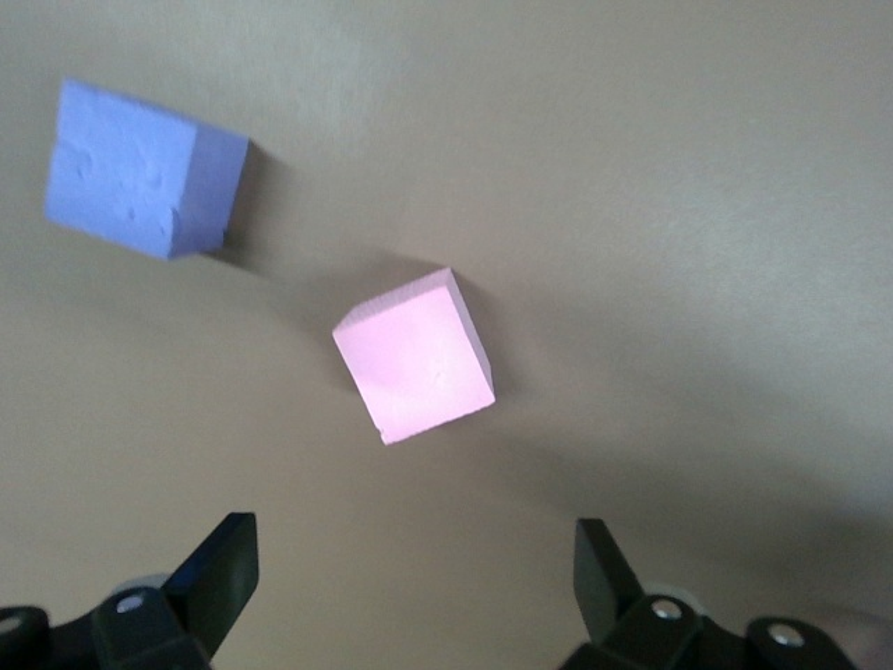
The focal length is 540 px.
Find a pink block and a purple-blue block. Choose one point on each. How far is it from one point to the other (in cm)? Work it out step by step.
Pink block: pixel (410, 348), depth ≈ 25.7 cm
Purple-blue block: pixel (144, 175), depth ≈ 23.5 cm
Difference in the image plane ≈ 13.8 cm
Depth difference = 25.7 − 23.5 = 2.2 cm
Distance = √(difference in the image plane² + depth difference²) = √(13.8² + 2.2²) = 14.0 cm
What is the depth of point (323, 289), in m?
0.31
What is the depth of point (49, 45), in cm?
27.6
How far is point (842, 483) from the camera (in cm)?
34.0
